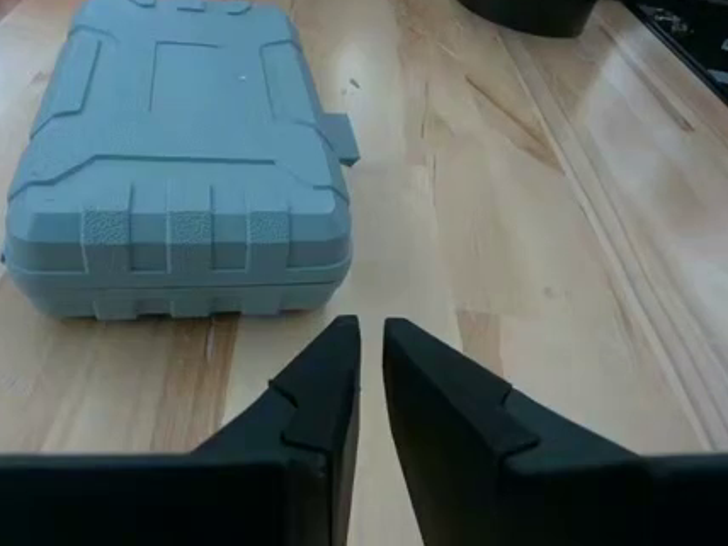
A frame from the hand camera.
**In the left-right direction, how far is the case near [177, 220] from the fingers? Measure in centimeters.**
6.1 cm left

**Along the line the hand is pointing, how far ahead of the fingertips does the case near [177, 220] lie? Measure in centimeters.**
Approximately 7.6 cm

